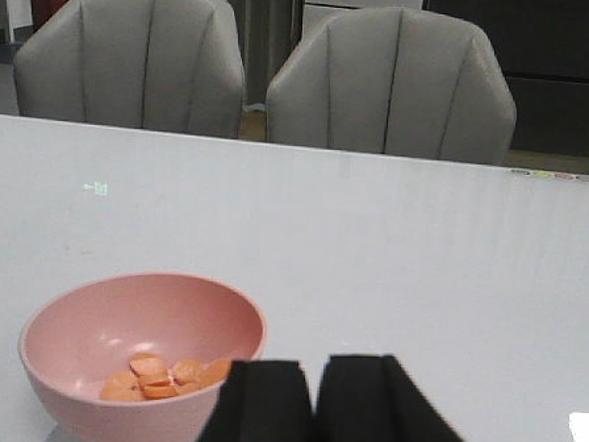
What is the true 3D distance from pixel <564, 257> to the bowl @ <142, 357>?
(A) 0.913 m (B) 0.202 m (C) 0.095 m (D) 0.429 m
D
How far is pixel <212, 121> located from pixel <183, 117>?
(A) 0.183 m (B) 0.095 m
B
Work out how far pixel <496, 94> is from the camera's viewpoint.
(A) 3.044 m (B) 1.911 m (C) 0.753 m (D) 1.200 m
D
Find the distance between pixel <496, 94> and pixel <296, 191>.
(A) 0.136 m (B) 0.064 m (C) 0.287 m (D) 0.606 m
D
What's the distance to the bowl @ <142, 357> from the camera position?
(A) 0.203 m (B) 0.421 m
B
